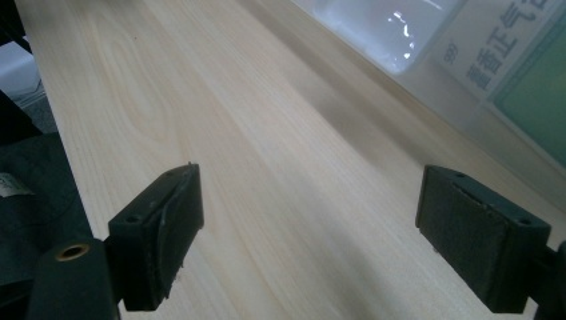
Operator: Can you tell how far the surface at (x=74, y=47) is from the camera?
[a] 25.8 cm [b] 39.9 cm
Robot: a
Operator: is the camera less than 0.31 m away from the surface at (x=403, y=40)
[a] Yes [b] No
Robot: a
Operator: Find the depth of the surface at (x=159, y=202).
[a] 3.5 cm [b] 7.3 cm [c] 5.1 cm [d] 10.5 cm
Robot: b
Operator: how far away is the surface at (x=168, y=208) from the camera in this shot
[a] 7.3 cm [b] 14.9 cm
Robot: a
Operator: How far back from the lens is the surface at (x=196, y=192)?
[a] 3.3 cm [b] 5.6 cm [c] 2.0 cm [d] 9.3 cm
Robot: d
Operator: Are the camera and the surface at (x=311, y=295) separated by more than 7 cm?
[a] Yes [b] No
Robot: a
